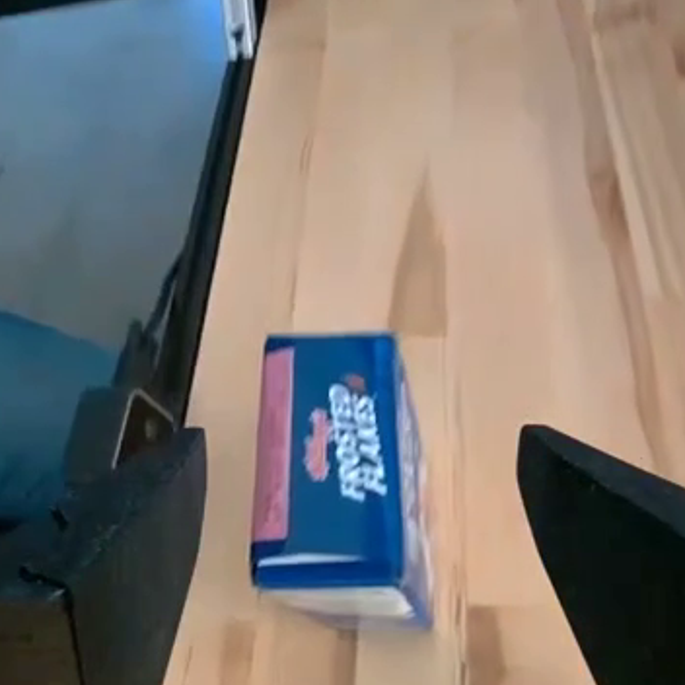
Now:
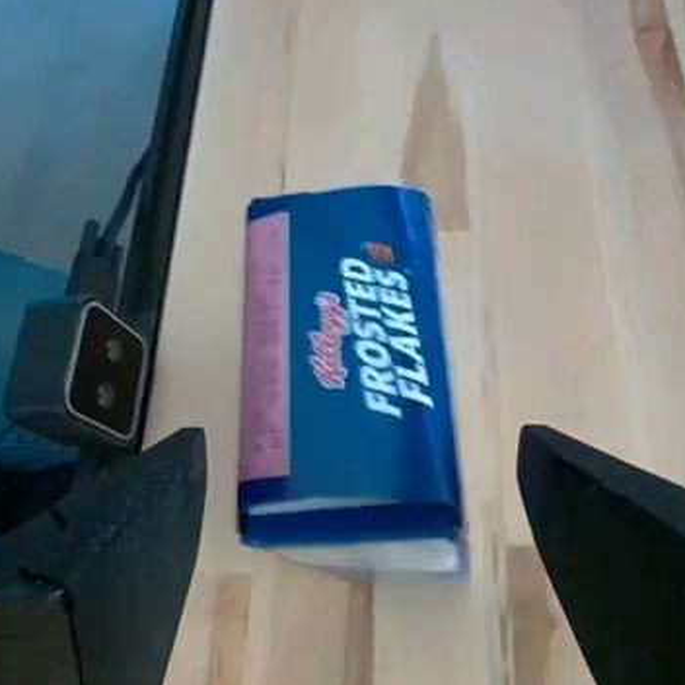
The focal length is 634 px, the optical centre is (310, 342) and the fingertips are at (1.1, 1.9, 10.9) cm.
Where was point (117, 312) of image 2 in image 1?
[155, 397]
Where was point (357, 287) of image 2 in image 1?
[339, 407]
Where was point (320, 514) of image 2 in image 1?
[308, 566]
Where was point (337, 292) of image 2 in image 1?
[326, 410]
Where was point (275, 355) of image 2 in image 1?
[281, 455]
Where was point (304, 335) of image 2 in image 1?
[301, 441]
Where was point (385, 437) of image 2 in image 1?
[355, 513]
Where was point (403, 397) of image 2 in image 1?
[365, 487]
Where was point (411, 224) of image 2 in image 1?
[380, 364]
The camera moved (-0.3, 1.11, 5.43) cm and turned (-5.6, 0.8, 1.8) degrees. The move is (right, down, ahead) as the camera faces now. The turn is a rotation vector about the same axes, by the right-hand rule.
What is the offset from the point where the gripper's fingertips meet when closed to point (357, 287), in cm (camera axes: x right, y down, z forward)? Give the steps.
Match in image 1: (339, 407)
Lens distortion: small
With the camera's turn undone = (339, 407) rotated by (5.6, -0.8, -1.8) degrees = (331, 344)
Parallax in y = 344 − 287 = 57 px
Pixels from centre = 344 − 342 = 2 px
Depth = (focal length × move down − pixels from centre × move ahead) / parallax = (634 × 1.11 − 2 × 5.43) / 57 = (703.74 − 10.86) / 57 = 692.88 / 57 = 12.2 cm
Right of the camera = (x − centre x) × depth / focal length = (357 − 310) × 12.2 / 634 = 0.9 cm
Down from the camera = (y − centre y) × depth / focal length = (287 − 342) × 12.2 / 634 = -1.1 cm
From the fingertips = (right, down, depth) − fingertips = (0.9, -1.1, 12.2) − (1.1, 1.9, 10.9) = (-0.2, -3.0, 1.3) cm
Would closing now pinch that exact spot? no
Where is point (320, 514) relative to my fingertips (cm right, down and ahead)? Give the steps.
Match in image 1: (308, 566)
Lens distortion: small, but the parallax is too slight for a reliable depth
Depth ≈ 10.9 cm
Right of the camera = (x − centre x) × depth / focal length = (320 − 310) × 10.9 / 634 = 0.2 cm
Down from the camera = (y − centre y) × depth / focal length = (514 − 342) × 10.9 / 634 = 3.0 cm
From the fingertips = (right, down, depth) − fingertips = (0.2, 3.0, 10.9) − (1.1, 1.9, 10.9) = (-0.9, 1.1, 0.0) cm
Would closing now pinch that exact spot? maybe
